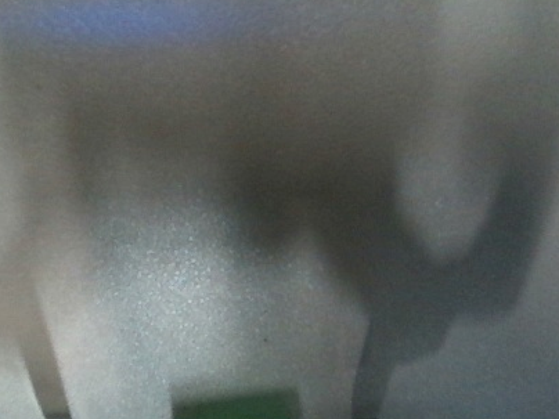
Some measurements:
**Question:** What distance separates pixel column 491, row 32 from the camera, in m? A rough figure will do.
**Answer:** 0.11 metres.

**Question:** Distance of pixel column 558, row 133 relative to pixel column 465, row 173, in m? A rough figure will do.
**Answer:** 0.02 metres.

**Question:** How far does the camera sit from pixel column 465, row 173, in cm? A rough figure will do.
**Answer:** 12 centimetres.

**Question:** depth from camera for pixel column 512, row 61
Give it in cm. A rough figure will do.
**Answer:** 11 centimetres.

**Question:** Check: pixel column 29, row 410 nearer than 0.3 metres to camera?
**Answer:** Yes.

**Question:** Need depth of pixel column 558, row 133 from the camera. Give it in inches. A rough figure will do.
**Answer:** 5 inches.

